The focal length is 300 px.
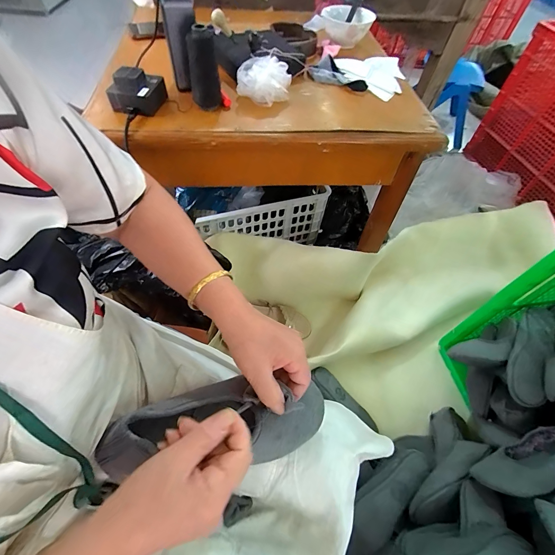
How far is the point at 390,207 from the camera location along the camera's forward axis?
69.6 centimetres

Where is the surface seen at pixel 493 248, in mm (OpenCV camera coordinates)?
(793, -108, 1111)

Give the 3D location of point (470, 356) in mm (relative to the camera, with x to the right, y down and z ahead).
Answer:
(433, 177, 678)

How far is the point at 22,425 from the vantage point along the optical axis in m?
0.214

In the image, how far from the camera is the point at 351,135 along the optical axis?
1.701 feet

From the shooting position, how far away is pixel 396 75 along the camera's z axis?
0.660 meters

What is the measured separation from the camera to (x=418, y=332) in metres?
0.881

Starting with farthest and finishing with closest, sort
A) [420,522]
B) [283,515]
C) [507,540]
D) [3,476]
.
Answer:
1. [420,522]
2. [507,540]
3. [283,515]
4. [3,476]

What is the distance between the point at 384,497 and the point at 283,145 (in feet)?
2.281

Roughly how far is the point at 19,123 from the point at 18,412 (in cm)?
19.3

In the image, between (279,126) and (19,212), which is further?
(279,126)

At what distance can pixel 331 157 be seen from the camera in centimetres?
53.7

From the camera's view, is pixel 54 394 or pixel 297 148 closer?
pixel 54 394

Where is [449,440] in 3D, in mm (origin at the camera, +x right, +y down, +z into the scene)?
(385, 364, 676)

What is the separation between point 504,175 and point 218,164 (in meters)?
1.329

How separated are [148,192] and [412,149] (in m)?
0.454

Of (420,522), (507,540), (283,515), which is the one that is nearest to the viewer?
(283,515)

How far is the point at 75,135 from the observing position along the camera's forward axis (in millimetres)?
254

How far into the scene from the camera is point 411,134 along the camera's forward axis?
52.5 cm

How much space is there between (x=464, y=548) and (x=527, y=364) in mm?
375

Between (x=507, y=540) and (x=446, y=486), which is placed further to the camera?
(x=446, y=486)

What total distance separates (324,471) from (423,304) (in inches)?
27.65

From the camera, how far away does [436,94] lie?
1.155m
